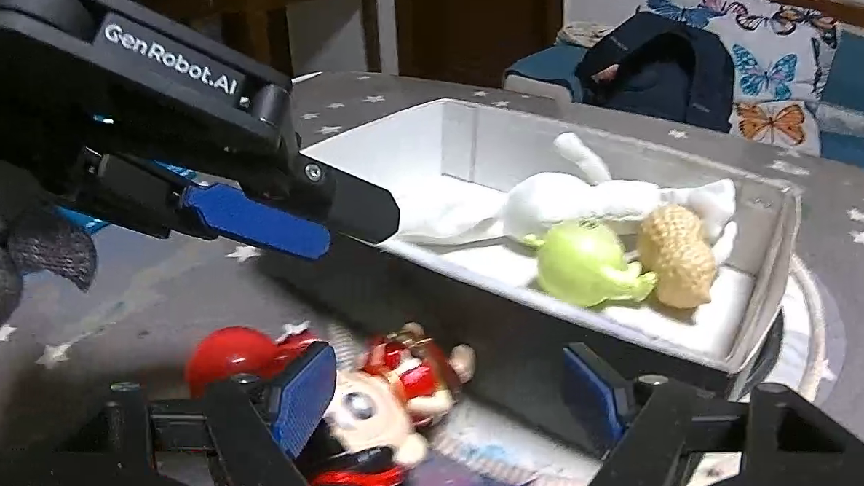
<question>From this photo, how wide is the green round toy? Reply in plain English.</question>
<answer>Just about 4 cm.</answer>
